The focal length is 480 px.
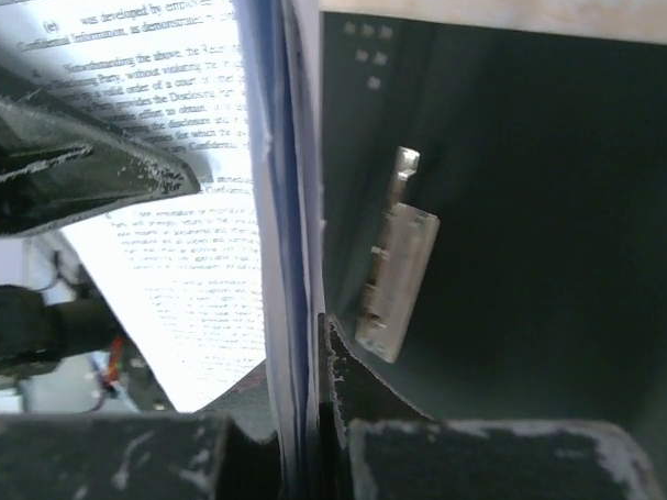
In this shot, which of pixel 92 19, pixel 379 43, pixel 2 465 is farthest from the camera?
pixel 379 43

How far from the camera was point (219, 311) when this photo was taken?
202mm

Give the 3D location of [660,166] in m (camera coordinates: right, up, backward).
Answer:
(0.143, 0.037, -0.208)

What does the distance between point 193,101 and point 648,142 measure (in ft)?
0.633

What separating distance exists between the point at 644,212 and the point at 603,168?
0.088ft

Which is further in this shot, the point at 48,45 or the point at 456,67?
the point at 456,67

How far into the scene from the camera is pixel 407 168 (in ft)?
0.951

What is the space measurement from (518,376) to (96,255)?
0.718ft

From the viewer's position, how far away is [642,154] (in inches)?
8.33

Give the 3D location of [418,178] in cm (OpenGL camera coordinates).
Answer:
(5.1, 4.3, -28.7)

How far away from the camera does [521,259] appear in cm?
25.0

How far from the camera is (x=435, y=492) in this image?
0.031 metres

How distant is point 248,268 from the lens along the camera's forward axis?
18.5 cm

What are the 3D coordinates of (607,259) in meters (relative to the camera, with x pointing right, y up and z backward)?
(0.129, -0.005, -0.224)

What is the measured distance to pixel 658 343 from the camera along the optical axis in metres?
0.213

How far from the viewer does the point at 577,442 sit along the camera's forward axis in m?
0.033

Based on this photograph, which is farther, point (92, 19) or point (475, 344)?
point (475, 344)

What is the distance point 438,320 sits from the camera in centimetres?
28.4

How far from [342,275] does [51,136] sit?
210mm

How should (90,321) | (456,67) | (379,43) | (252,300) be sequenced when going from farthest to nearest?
(90,321) → (379,43) → (456,67) → (252,300)

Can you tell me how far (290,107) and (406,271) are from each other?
225mm

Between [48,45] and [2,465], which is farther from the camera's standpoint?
[48,45]

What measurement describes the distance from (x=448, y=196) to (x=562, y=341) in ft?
0.320
